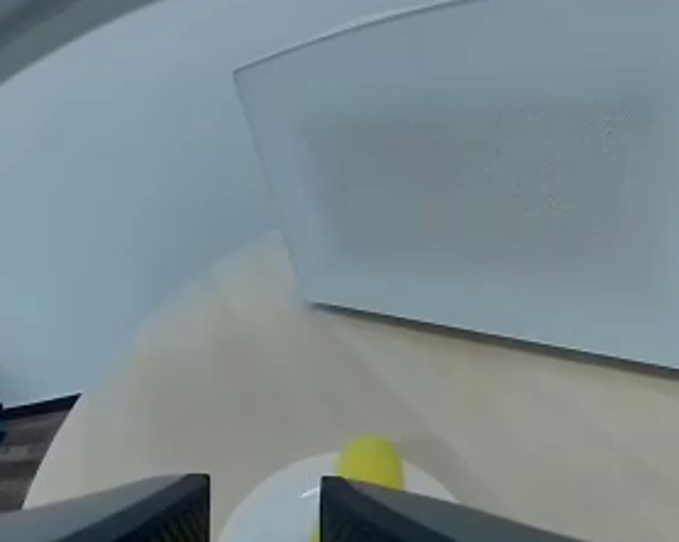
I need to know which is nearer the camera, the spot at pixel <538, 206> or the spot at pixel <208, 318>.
the spot at pixel <538, 206>
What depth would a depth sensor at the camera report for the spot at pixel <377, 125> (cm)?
25.6 cm
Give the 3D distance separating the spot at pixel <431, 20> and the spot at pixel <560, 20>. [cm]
7.2 cm
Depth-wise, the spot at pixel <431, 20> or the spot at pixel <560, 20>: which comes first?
the spot at pixel <560, 20>
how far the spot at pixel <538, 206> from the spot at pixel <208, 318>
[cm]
38.1 cm
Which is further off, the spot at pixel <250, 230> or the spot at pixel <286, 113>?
the spot at pixel <250, 230>
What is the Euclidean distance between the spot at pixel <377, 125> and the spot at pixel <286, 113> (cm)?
7.9 cm
